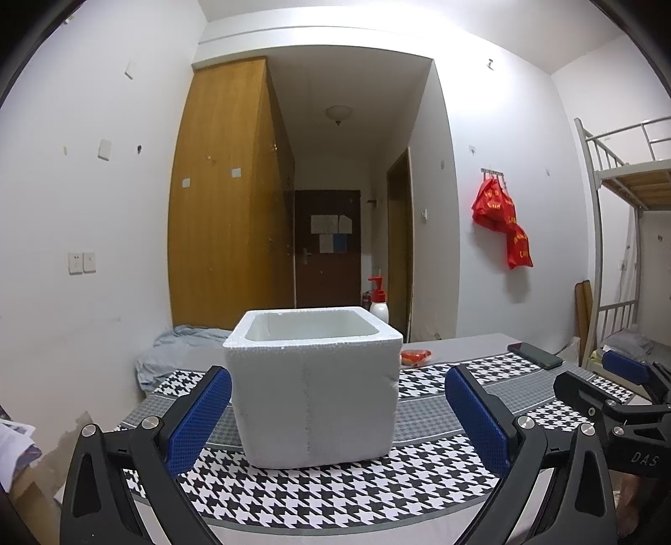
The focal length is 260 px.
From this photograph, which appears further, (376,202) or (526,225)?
(376,202)

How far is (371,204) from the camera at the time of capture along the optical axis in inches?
150.42

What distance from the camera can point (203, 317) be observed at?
1.509 metres

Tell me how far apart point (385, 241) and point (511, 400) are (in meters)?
2.966

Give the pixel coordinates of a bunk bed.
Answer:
(629,252)

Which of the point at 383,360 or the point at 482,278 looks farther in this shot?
the point at 482,278

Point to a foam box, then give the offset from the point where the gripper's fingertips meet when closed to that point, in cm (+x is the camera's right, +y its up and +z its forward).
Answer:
[312, 390], offset (-2.5, -6.2, 10.9)

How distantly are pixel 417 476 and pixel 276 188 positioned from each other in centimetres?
255.9

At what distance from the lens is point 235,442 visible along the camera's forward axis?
0.957 feet

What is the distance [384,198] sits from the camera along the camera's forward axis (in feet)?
10.232

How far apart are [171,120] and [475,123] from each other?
2.103m

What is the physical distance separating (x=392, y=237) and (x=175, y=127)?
251.6cm

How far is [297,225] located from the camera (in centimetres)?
396.2

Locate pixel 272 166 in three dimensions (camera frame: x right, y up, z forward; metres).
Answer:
(-0.576, 1.109, 2.044)

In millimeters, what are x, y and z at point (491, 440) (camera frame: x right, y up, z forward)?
(52, -51, 66)

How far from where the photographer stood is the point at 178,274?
4.789 feet

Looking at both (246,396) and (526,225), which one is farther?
(526,225)

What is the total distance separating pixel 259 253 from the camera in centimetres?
177.1

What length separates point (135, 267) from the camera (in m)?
1.088
